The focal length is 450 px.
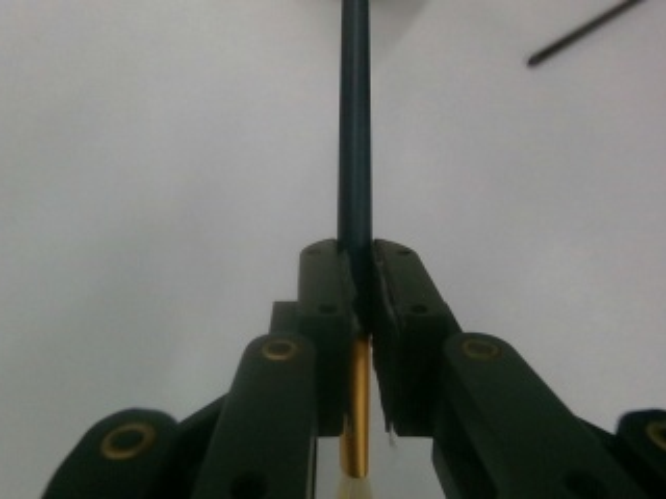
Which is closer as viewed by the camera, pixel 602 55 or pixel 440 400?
pixel 440 400

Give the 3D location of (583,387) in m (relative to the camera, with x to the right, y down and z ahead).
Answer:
(0.104, 0.058, 0.191)

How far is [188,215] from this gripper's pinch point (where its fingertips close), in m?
0.089

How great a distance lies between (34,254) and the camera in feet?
0.515

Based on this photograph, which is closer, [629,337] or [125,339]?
[125,339]

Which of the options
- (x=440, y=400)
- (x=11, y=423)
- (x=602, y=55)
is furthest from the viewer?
(x=602, y=55)

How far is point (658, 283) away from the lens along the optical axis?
0.218 m

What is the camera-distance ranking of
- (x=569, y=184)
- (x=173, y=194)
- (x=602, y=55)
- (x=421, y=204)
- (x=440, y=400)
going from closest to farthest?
(x=440, y=400) → (x=173, y=194) → (x=421, y=204) → (x=569, y=184) → (x=602, y=55)

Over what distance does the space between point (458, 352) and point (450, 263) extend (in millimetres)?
130

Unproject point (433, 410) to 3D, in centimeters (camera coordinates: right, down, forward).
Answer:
(1.7, 2.7, 7.7)

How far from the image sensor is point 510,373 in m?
0.065

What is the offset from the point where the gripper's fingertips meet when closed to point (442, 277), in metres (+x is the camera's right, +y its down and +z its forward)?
(0.041, 0.004, 0.079)

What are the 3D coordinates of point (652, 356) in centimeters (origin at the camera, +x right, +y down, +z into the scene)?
(14.0, 4.7, 20.4)

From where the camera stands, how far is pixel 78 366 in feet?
0.491

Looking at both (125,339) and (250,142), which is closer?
(125,339)

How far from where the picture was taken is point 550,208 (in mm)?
217

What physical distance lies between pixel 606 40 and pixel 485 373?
278 mm

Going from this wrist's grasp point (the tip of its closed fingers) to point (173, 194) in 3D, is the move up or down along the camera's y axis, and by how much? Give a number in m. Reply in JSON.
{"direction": "up", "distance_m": 0.029}

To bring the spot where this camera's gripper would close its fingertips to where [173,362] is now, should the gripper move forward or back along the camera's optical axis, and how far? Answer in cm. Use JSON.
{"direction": "forward", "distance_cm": 4.3}

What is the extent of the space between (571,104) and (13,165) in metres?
0.262

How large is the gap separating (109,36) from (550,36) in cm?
22.9

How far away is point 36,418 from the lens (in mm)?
142

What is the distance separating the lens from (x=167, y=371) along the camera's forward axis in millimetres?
156

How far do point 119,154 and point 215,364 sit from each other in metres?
0.092

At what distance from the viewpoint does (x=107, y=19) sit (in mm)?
194

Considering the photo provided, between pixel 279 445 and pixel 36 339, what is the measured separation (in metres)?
0.137

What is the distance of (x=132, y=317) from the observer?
0.159 m
